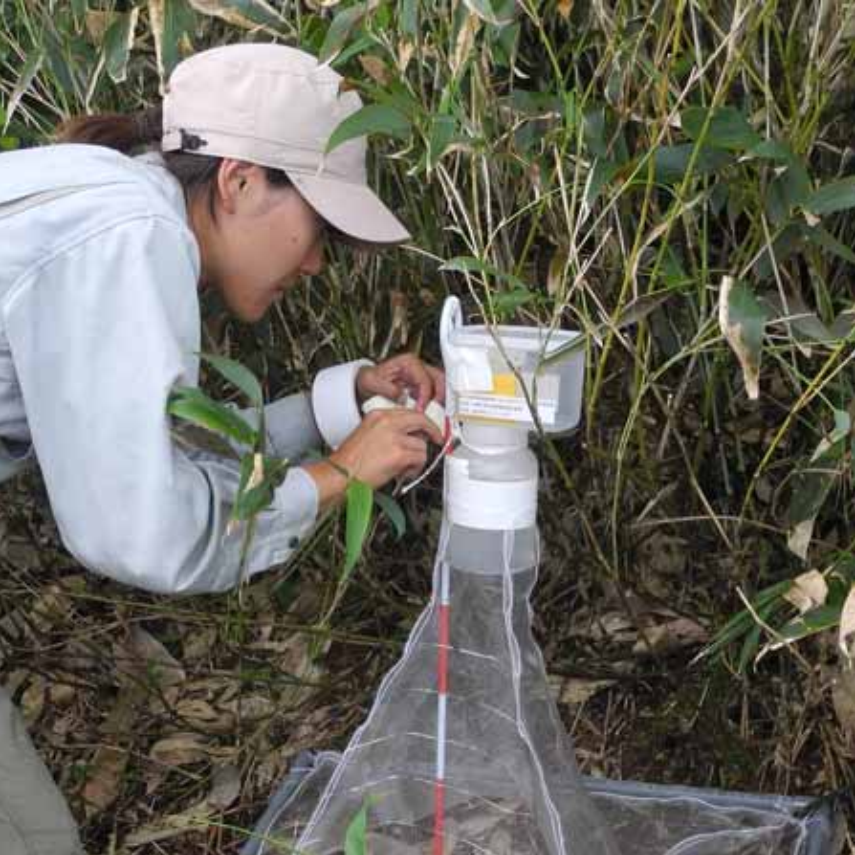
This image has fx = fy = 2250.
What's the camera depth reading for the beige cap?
2.14 m
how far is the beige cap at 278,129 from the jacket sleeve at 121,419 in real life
0.33 m
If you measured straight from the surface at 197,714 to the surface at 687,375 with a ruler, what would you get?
0.91 m
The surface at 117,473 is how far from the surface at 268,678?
0.84 m
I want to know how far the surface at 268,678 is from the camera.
2.88 m
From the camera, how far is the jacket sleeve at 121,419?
2.04 m
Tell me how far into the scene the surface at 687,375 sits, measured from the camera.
2.37 m
